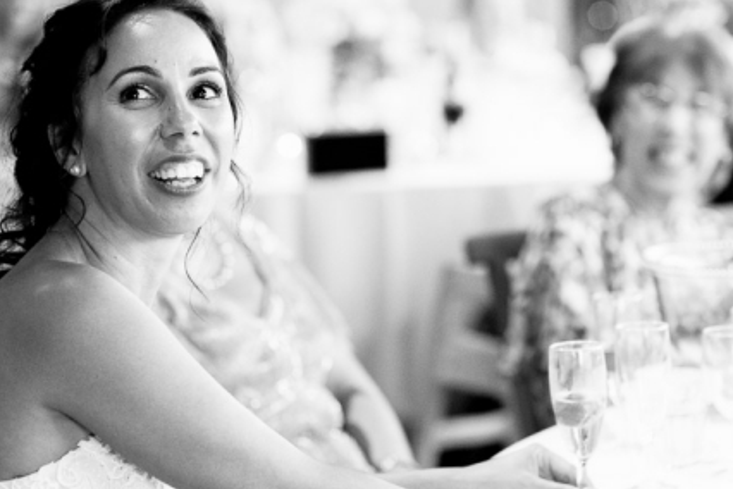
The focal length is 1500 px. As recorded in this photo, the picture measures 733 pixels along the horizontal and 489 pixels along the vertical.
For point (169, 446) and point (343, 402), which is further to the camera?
point (343, 402)

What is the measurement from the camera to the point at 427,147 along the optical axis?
504cm

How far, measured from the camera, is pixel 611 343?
71.3 inches

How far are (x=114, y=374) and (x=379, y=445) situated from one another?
3.31 feet

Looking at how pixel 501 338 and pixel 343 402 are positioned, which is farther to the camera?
pixel 501 338

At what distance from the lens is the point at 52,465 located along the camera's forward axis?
1507 mm

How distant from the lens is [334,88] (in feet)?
16.7

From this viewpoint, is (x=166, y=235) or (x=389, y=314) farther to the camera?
(x=389, y=314)

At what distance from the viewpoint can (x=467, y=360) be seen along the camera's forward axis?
155 inches

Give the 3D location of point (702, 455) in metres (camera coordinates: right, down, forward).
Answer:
(0.40, 0.25, 1.79)

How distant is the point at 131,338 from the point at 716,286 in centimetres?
94

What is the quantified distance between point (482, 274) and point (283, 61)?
1.95 m

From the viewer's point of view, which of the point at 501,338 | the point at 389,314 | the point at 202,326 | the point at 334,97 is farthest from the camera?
the point at 334,97

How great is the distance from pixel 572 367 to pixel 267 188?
274 centimetres

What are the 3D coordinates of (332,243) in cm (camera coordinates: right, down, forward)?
(-9, 0, 421)

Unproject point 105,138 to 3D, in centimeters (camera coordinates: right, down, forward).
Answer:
(-27, -11, 159)

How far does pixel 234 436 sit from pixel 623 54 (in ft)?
5.34

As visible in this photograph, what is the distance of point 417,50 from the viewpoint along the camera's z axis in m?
5.48

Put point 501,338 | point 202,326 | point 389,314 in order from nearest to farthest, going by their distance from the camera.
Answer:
point 202,326 → point 501,338 → point 389,314

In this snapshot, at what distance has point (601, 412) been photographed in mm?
1605

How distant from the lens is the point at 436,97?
5.36 meters

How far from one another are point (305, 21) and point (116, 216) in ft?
12.4

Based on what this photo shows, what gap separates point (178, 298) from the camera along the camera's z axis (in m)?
2.31
